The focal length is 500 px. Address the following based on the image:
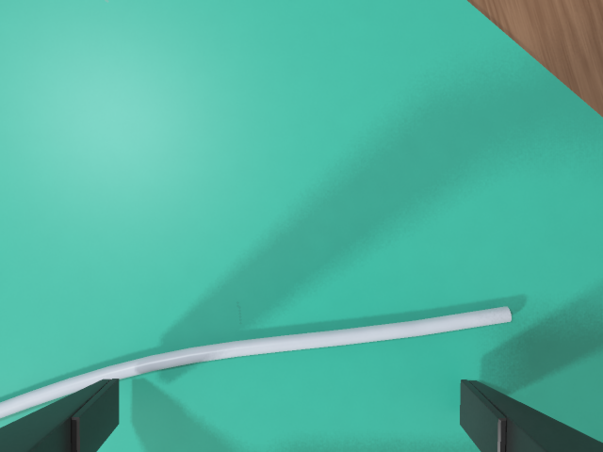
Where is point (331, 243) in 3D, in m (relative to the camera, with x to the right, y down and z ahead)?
(0.010, 0.006, 0.160)

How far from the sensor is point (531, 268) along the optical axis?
0.518 ft

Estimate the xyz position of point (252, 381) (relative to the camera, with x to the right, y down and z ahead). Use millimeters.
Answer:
(-16, 50, 160)

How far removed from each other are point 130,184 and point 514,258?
12.6 centimetres

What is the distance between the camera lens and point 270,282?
0.525ft

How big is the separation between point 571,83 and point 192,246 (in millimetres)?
132

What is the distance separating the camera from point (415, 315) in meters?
0.16

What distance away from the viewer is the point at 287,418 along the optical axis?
16.0cm

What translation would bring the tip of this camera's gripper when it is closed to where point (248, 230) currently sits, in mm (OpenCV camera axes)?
(-14, -53, 8)

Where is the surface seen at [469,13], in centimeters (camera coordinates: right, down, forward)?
(5.4, -6.8, 15.8)

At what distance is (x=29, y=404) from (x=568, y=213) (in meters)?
0.18

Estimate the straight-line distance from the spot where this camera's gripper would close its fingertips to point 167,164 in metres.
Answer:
0.09

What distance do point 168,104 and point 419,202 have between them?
0.09 meters

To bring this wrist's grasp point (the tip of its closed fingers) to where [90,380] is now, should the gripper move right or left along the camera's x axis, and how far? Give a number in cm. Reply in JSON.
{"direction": "left", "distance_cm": 6.3}

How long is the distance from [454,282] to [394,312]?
0.02 m

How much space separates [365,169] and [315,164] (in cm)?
1.6

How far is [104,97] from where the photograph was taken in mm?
161

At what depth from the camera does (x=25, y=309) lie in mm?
162

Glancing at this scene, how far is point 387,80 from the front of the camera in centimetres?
15.9

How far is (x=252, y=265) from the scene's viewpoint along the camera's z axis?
6.31 inches

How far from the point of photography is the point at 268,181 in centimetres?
16.0
